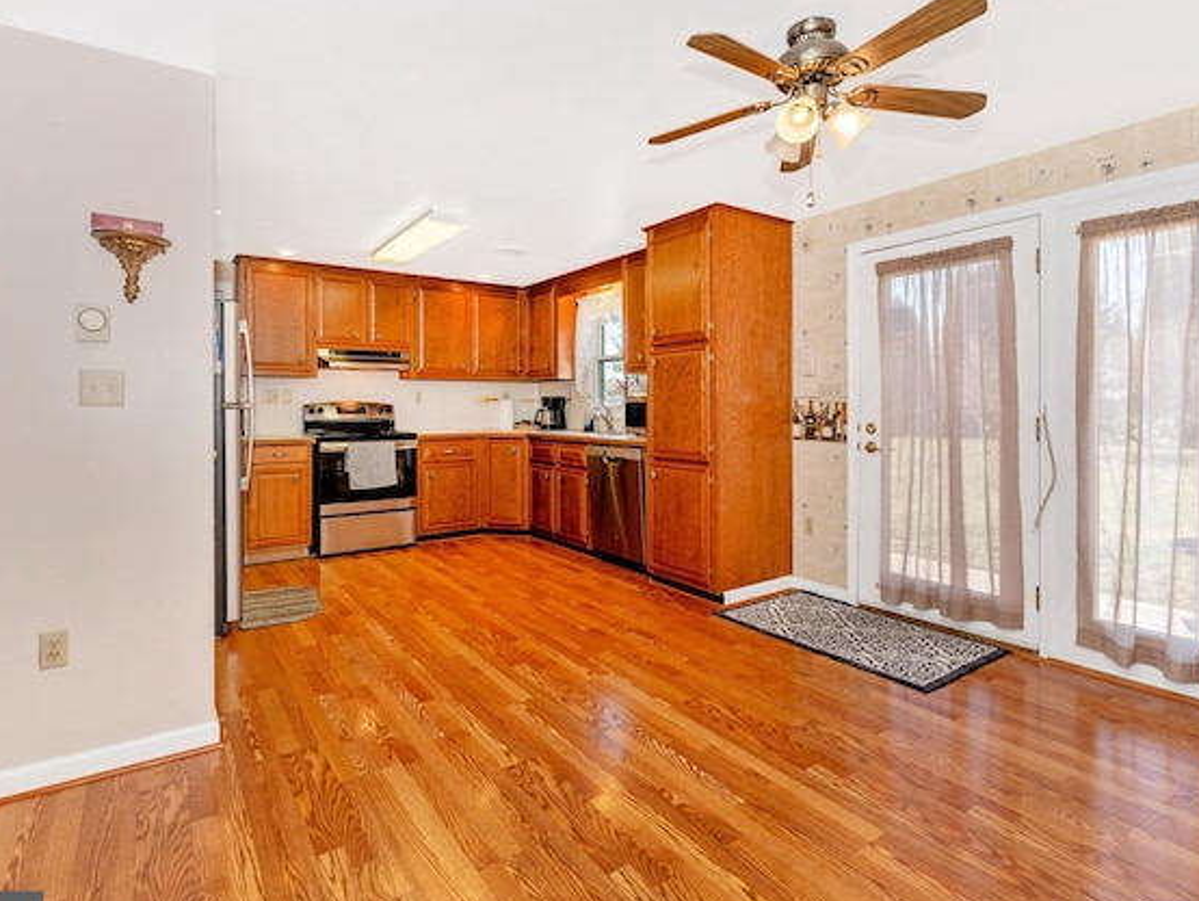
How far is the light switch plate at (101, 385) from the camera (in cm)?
207.8
